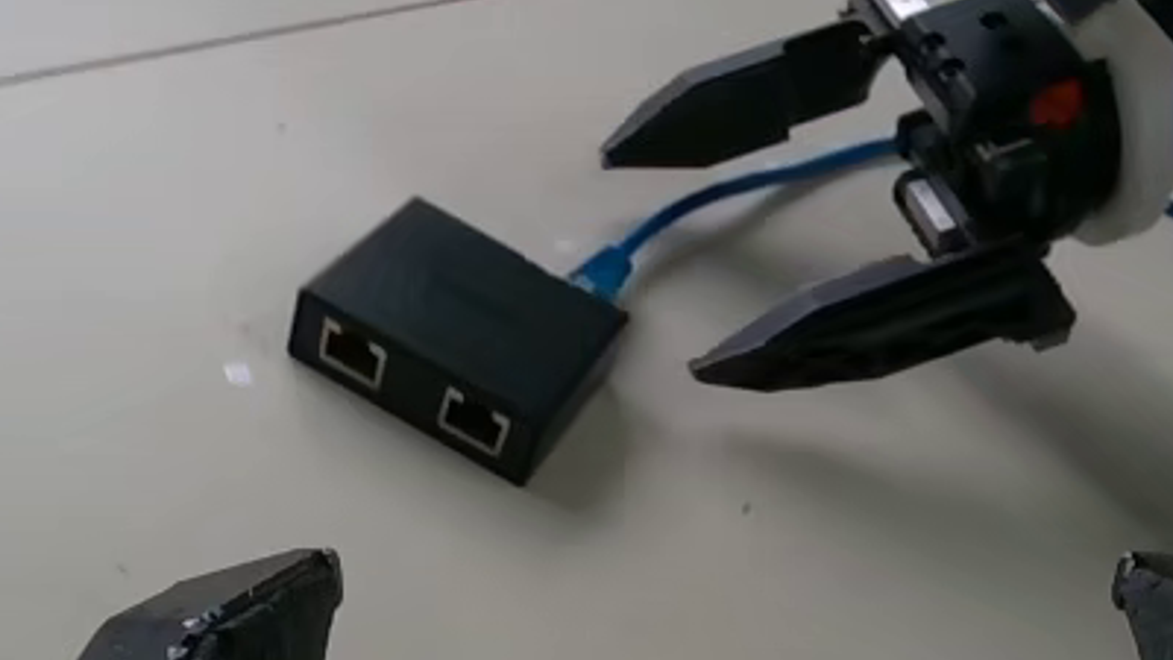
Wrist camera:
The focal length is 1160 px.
Any idea how wide the box is, in cm? Number only. 5.5
Along the viewing direction, how far away is the box, in cm? Number only. 22.3
